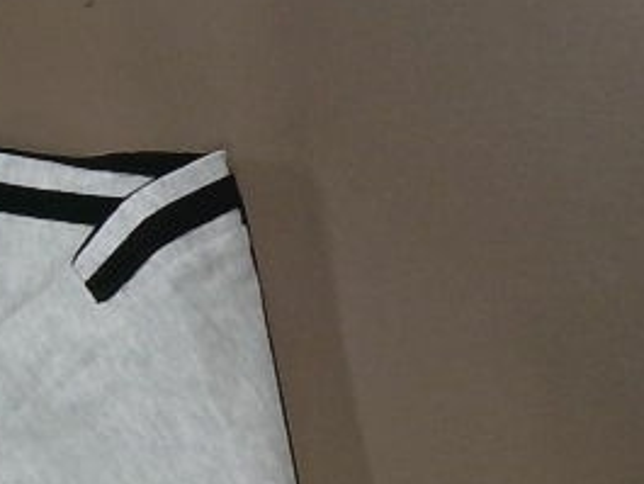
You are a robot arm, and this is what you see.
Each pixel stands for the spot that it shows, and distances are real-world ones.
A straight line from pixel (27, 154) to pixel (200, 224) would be 0.100 meters long.
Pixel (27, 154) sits 0.433 meters from the camera.
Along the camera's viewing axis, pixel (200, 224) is 0.371 meters out.
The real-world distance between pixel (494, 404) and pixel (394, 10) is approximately 0.142 meters.
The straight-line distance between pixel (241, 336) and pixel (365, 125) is 0.085 meters.
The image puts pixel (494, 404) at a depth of 0.346 meters.
